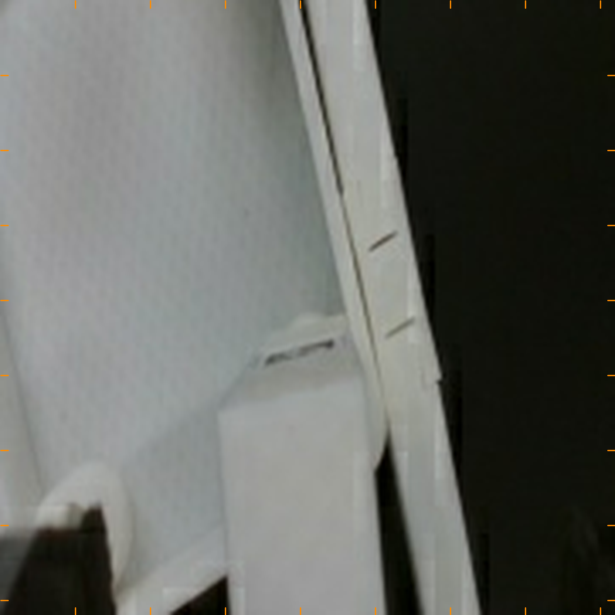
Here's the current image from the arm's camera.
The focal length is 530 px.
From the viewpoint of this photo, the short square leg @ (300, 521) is 0.102 m away.
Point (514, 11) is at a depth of 0.225 m.
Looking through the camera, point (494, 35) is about 0.226 m away.
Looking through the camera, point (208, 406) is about 0.234 m away.
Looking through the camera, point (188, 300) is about 0.232 m away.
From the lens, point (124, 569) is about 0.229 m away.
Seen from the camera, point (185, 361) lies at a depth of 0.233 m.
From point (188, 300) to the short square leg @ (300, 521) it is 0.141 m.
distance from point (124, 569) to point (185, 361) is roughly 0.055 m
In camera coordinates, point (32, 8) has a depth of 0.227 m.
